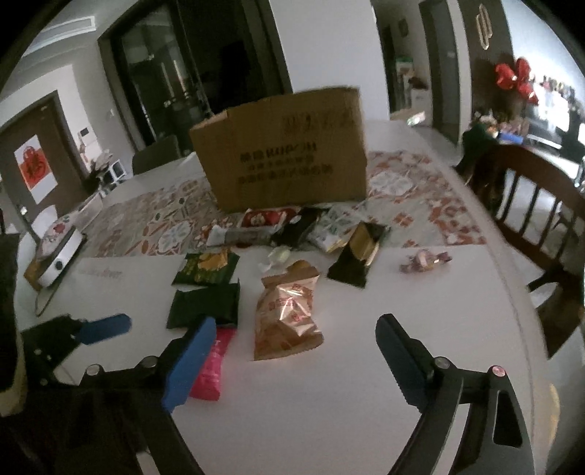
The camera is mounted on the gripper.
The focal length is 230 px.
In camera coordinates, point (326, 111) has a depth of 0.219 metres.
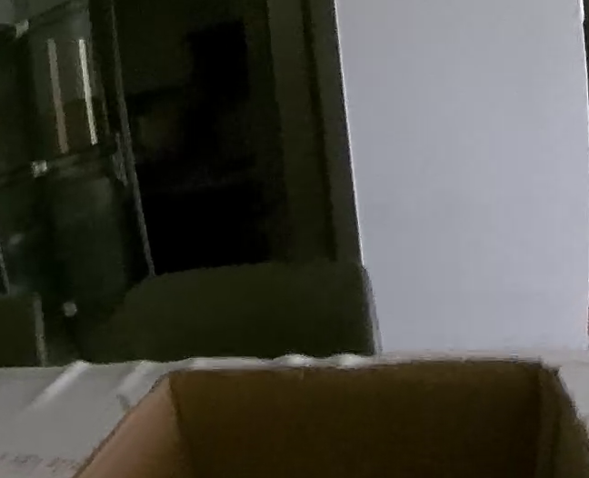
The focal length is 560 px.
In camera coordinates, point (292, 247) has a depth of 1.673 metres.
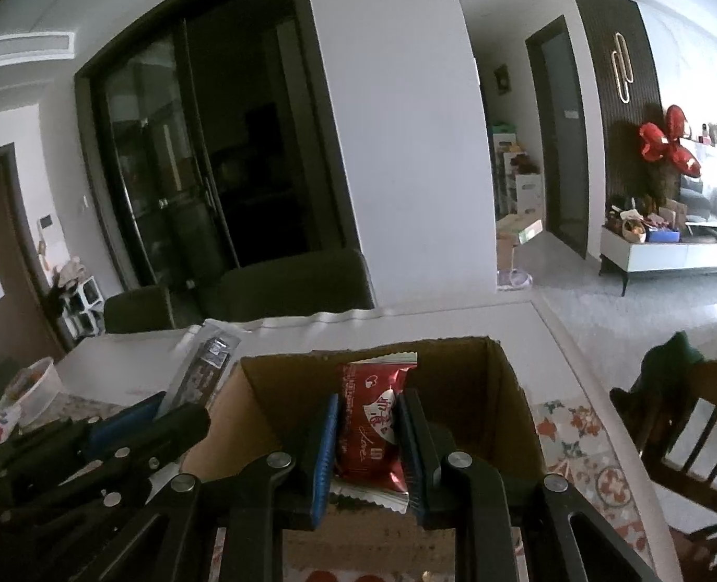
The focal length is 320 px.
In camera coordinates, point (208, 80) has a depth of 1.242 metres.
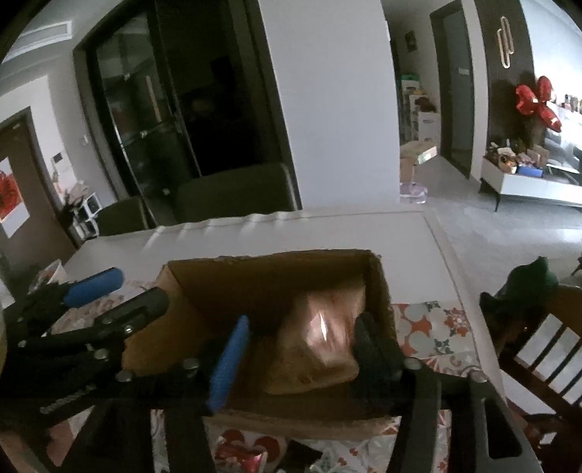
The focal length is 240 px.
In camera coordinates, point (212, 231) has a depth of 0.605 metres.
